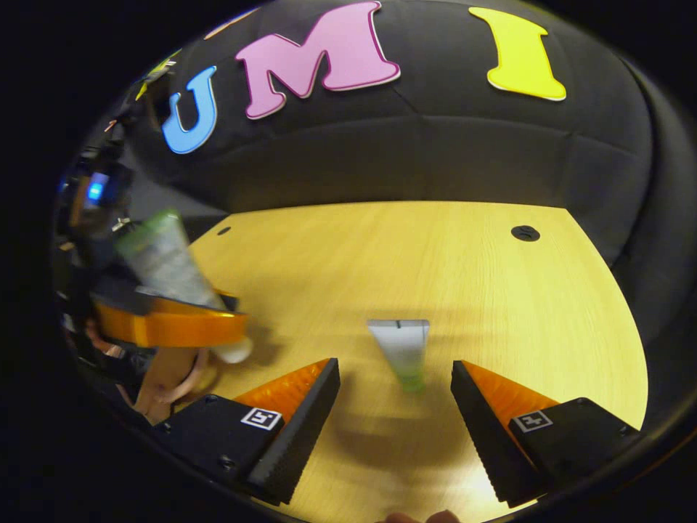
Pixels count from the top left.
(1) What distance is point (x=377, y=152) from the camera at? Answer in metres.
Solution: Point (x=377, y=152) has a depth from the camera of 0.436 metres.
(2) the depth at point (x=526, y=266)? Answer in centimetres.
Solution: Point (x=526, y=266) lies at roughly 26.1 centimetres from the camera.
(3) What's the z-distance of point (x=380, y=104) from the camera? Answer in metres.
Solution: Relative to the camera, point (x=380, y=104) sits at a depth of 0.345 metres.
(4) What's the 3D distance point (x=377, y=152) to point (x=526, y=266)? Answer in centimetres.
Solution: The 3D distance between point (x=377, y=152) and point (x=526, y=266) comes to 37.7 centimetres.
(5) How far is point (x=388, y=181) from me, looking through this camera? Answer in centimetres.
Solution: Point (x=388, y=181) is at a depth of 49.3 centimetres.
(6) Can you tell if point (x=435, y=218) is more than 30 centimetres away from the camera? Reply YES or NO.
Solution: YES.
